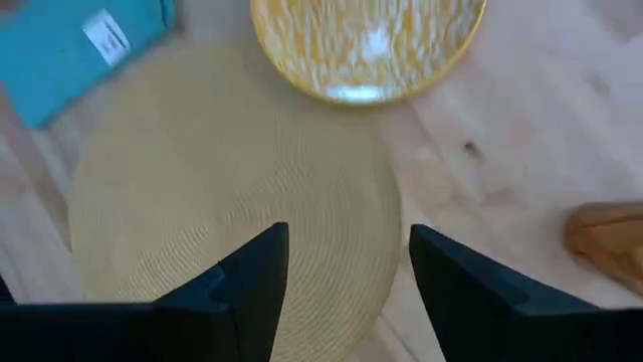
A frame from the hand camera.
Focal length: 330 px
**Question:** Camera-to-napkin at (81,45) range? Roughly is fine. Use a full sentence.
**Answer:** In camera coordinates, the napkin at (81,45) has a depth of 15 in.

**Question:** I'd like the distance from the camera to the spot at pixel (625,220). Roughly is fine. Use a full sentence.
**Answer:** The spot at pixel (625,220) has a depth from the camera of 9 in.

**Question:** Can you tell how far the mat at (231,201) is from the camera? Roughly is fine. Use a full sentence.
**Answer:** From the viewpoint of this photo, the mat at (231,201) is 13 in away.

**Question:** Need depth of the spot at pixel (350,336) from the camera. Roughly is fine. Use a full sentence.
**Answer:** Looking through the camera, the spot at pixel (350,336) is about 12 in away.

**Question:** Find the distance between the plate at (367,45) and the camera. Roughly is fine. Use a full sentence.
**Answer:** The plate at (367,45) appears at a camera distance of 12 in.

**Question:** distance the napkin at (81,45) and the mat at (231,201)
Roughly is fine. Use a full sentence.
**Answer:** distance from the napkin at (81,45) to the mat at (231,201) is roughly 10 in

